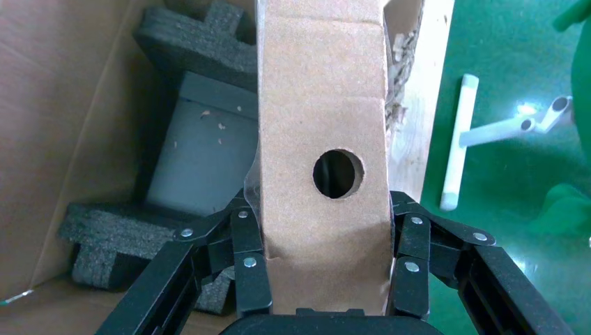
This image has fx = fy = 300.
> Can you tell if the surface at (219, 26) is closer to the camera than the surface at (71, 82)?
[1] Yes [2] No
2
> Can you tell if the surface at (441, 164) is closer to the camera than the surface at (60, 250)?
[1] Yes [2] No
2
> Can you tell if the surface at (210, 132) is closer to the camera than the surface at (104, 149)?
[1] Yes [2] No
2
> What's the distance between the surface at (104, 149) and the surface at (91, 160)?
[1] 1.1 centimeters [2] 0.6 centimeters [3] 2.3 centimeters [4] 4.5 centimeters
3
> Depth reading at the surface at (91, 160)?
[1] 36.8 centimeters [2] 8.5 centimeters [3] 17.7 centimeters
1
